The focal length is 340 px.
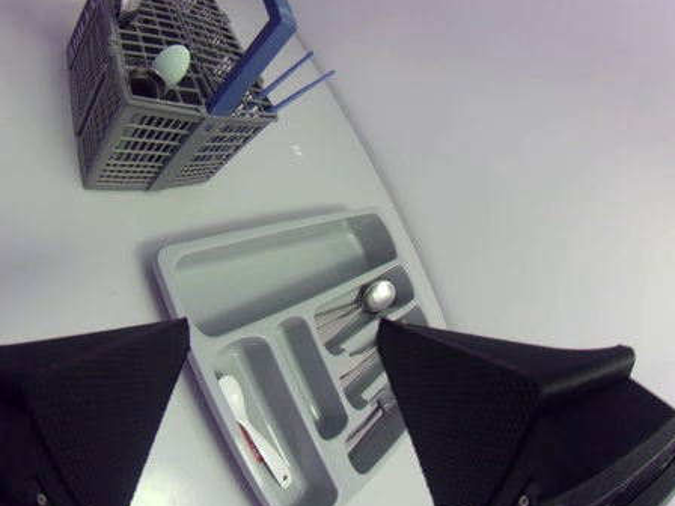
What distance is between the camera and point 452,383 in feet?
0.245

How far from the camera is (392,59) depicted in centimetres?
67.9

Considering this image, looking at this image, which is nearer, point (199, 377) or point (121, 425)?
point (121, 425)

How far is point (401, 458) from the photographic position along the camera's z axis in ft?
1.387

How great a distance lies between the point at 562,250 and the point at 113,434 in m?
0.724

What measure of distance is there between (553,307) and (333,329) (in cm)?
49.5

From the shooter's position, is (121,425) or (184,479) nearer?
(121,425)

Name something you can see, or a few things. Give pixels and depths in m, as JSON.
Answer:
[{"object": "pale green spoon bowl", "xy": [171, 60], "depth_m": 0.175}]

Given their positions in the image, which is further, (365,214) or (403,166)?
(403,166)

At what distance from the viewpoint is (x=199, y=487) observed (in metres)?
0.213

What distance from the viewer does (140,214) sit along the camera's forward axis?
0.892ft

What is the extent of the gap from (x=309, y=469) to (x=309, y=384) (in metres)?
0.088

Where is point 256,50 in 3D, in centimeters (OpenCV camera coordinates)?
(-4.8, -12.9, 18.7)

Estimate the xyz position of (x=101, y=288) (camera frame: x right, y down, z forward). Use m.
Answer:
(-0.181, 0.030, 0.219)

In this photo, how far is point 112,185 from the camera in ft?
0.805

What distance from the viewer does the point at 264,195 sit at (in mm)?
420

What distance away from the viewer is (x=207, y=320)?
28.5 centimetres

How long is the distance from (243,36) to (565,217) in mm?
725
